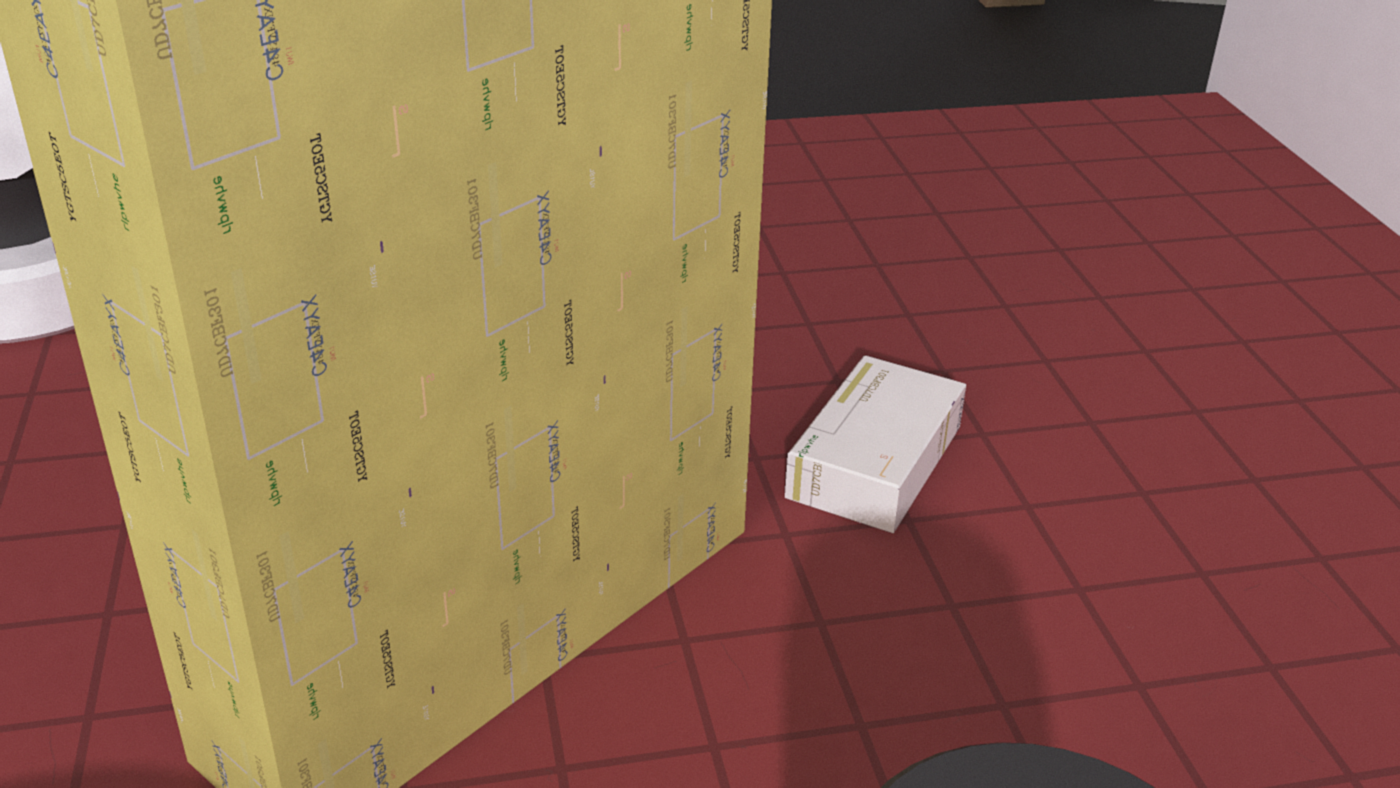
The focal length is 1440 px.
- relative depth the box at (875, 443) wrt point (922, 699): 7.7 cm
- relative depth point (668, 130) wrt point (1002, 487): -15.2 cm
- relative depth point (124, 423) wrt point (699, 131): -6.3 cm
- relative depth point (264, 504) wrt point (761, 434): -23.9 cm
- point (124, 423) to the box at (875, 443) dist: 27.9 cm
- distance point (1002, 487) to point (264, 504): 30.7 cm
